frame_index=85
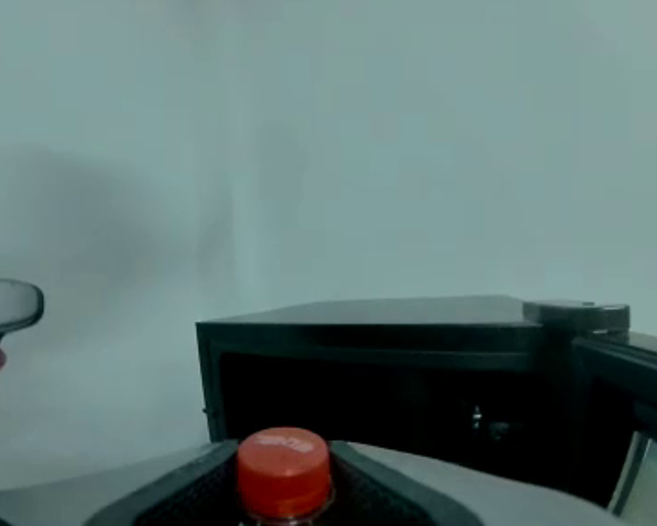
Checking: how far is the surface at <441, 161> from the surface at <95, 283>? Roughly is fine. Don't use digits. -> Seven hundred forty-two millimetres.
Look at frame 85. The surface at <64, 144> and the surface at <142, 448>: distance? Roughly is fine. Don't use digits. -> Six hundred eighty-nine millimetres.
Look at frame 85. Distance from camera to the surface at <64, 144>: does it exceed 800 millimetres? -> No.
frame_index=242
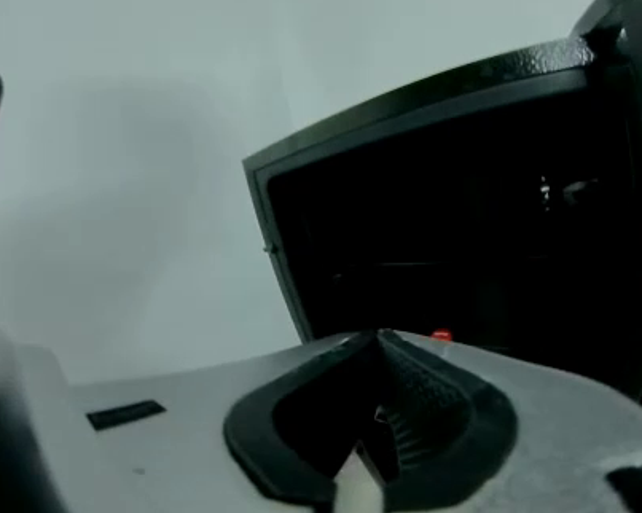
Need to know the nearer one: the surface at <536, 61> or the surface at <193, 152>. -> The surface at <536, 61>.
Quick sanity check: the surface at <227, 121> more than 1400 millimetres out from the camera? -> No.
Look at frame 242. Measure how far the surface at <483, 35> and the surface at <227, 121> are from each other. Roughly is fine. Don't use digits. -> Six hundred fifty-four millimetres.
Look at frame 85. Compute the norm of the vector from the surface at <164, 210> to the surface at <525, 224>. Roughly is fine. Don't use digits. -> Seven hundred ninety-two millimetres.
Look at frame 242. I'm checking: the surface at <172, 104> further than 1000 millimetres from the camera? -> No.
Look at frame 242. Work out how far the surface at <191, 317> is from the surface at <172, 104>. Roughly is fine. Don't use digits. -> Five hundred two millimetres.
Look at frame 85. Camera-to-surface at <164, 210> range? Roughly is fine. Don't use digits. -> Six hundred nineteen millimetres.
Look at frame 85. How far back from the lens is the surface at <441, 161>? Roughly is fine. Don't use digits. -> Five hundred fifty-six millimetres.
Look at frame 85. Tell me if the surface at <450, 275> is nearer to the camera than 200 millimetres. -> No.
